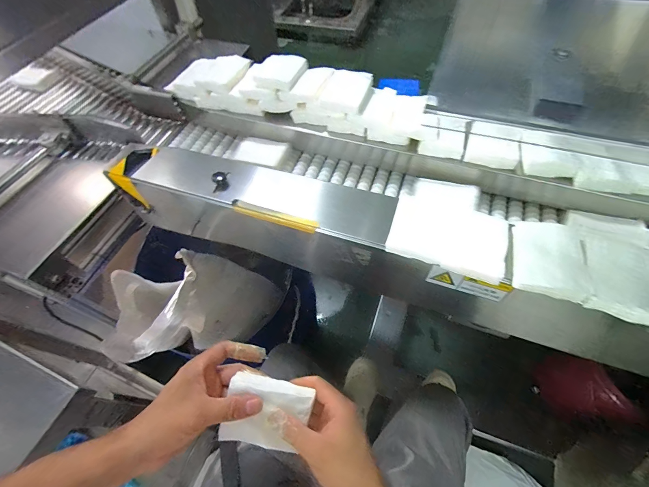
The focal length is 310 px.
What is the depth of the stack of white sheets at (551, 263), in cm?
39.9
